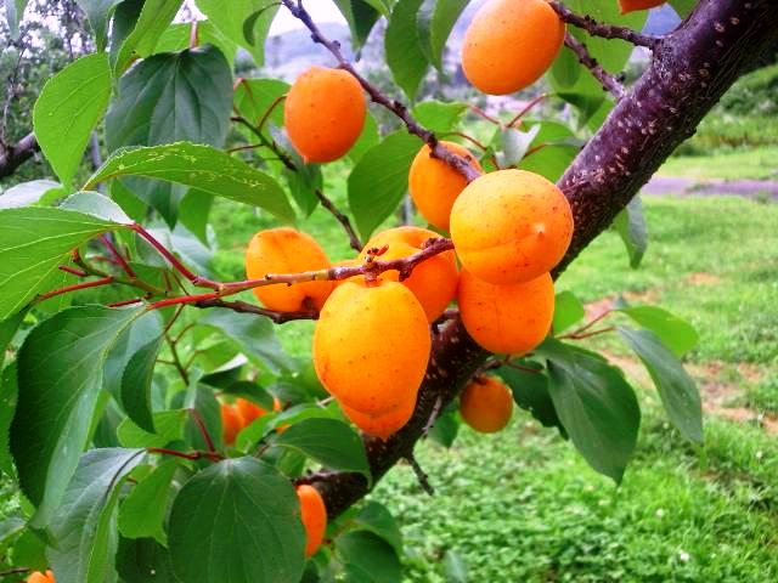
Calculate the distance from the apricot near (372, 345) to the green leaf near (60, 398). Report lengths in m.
0.119 m.
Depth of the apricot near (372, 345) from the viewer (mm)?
406 mm.
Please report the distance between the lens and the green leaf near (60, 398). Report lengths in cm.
42.1 cm.
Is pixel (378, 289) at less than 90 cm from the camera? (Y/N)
Y.
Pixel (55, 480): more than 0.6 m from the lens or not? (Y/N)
N.
